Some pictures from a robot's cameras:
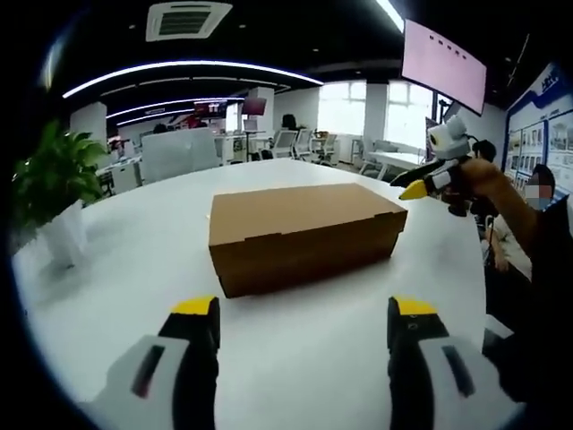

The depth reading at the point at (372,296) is 0.24 meters.
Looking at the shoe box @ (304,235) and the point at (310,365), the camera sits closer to the point at (310,365).
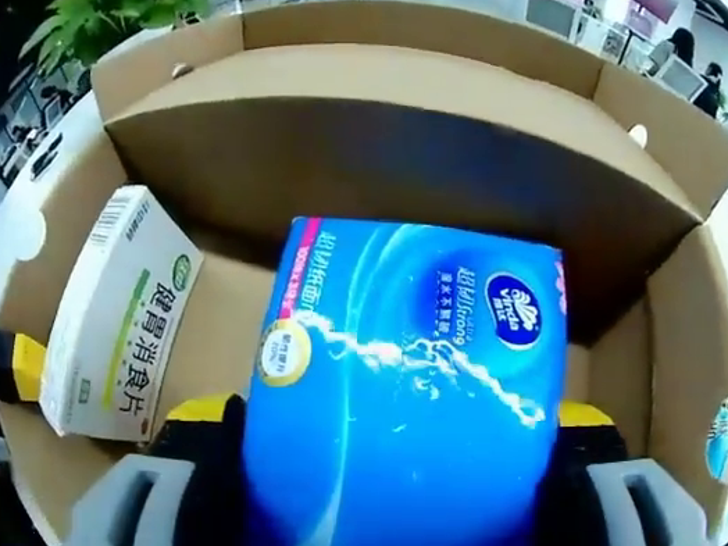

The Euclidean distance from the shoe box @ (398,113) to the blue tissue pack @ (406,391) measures 0.07 meters.
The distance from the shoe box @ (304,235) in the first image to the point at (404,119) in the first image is 5.20 meters.
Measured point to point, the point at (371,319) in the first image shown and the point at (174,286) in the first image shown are 0.28 meters apart.
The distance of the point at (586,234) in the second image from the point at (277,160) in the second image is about 0.11 meters.
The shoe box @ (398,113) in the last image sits 0.07 meters from the camera.
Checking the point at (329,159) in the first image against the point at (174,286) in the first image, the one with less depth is the point at (174,286) in the first image.
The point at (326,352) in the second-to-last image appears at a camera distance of 0.16 meters.
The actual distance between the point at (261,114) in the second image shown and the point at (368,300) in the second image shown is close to 0.07 meters.
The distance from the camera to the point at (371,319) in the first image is 0.20 meters.
